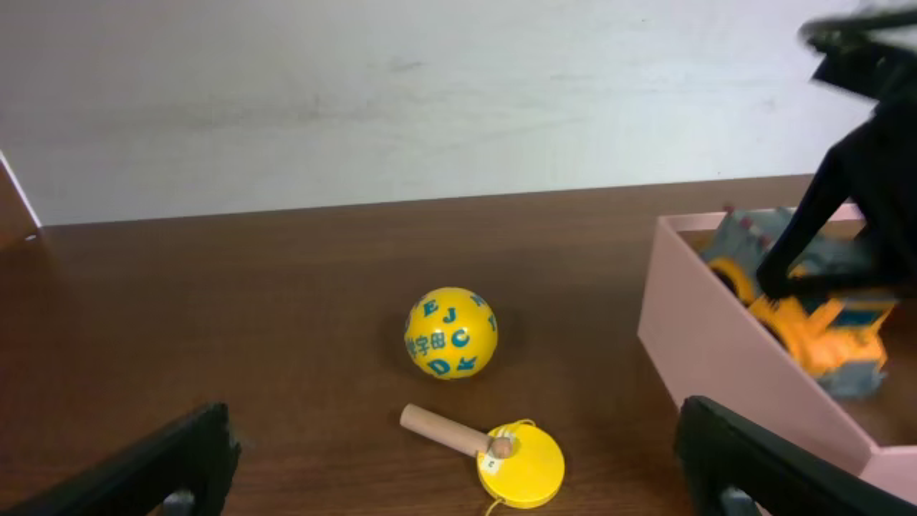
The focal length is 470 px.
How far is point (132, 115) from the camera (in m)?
0.547
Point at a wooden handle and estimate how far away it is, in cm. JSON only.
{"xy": [469, 442], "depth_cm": 27.5}
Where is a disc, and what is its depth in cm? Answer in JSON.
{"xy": [520, 478], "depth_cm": 25.6}
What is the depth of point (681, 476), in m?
0.263
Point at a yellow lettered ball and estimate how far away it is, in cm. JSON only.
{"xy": [450, 328], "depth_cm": 32.0}
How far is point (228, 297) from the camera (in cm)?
44.4
